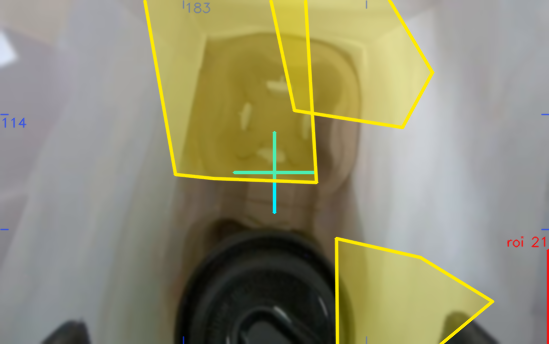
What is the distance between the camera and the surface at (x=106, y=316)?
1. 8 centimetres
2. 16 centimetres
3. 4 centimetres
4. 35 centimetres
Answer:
2
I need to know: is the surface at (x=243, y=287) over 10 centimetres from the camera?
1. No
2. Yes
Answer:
2
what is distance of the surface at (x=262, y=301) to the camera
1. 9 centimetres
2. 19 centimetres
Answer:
2
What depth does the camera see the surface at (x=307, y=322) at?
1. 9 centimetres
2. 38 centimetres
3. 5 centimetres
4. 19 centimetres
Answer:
4
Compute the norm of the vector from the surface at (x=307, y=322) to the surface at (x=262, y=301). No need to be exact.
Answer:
2 centimetres.
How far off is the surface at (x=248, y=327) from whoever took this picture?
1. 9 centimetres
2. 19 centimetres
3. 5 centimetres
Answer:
2
